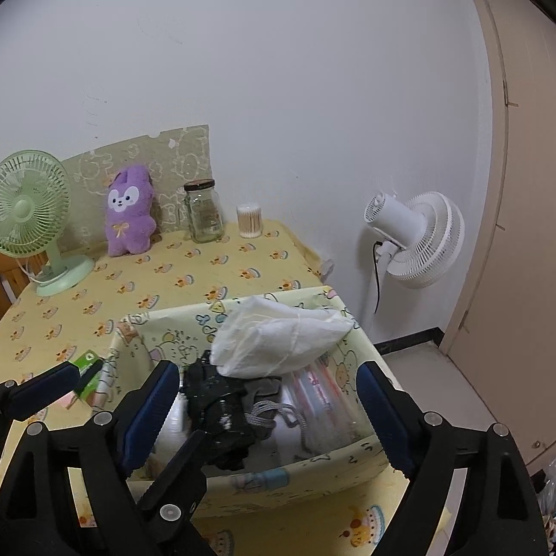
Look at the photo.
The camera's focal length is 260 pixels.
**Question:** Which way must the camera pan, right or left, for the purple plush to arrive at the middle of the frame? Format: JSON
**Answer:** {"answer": "left"}

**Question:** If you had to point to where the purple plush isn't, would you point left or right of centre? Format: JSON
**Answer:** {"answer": "right"}

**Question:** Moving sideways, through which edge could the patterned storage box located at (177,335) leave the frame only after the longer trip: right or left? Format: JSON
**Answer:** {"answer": "right"}

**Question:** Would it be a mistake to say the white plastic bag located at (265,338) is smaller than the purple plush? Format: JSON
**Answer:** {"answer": "no"}

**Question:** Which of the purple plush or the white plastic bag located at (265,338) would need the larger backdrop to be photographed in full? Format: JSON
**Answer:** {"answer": "the purple plush"}

